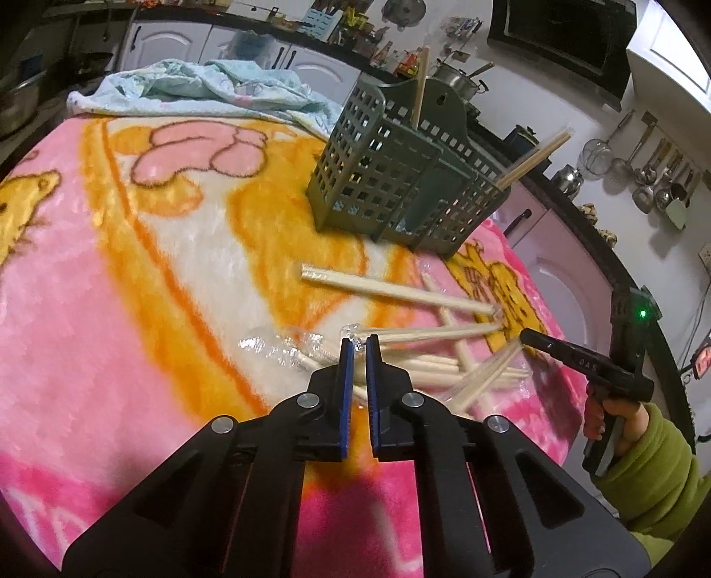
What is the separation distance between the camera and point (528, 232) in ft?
1.813

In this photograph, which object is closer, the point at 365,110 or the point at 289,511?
the point at 289,511

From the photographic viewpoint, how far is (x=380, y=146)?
0.178m

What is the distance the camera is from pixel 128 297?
0.350ft

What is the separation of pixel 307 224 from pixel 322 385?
15.7 centimetres

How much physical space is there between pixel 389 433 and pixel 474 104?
1.669 m

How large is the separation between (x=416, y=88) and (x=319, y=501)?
0.301m

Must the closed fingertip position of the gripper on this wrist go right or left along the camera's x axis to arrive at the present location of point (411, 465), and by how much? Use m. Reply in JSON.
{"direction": "right", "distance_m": 0.032}

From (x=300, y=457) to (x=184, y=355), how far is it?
0.082m

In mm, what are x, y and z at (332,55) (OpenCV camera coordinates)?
(-114, -1134, 1015)

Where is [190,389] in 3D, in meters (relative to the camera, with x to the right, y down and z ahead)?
(-0.074, 0.048, 0.100)

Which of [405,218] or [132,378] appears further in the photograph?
[405,218]

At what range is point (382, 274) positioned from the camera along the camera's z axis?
0.225 m

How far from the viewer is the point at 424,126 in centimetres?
23.8

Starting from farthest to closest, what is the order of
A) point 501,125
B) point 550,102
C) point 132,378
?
point 501,125 → point 550,102 → point 132,378

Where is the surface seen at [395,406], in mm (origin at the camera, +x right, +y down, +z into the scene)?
(12, 37, 76)

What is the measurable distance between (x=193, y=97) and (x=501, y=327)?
518 millimetres

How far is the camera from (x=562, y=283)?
480 millimetres

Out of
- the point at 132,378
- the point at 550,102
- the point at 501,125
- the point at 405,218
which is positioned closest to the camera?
the point at 132,378

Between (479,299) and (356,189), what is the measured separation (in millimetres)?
187

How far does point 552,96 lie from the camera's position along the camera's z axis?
0.814 m

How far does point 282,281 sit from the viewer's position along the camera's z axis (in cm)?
16.9

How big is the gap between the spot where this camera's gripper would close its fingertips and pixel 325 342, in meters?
0.030

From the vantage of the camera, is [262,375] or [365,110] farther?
[365,110]

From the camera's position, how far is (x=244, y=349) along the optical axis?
0.419ft

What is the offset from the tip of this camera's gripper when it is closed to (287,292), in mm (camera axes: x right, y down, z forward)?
(-42, -29, 34)

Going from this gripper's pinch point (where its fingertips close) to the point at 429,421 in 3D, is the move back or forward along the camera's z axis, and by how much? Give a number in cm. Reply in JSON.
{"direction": "back", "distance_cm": 6.3}
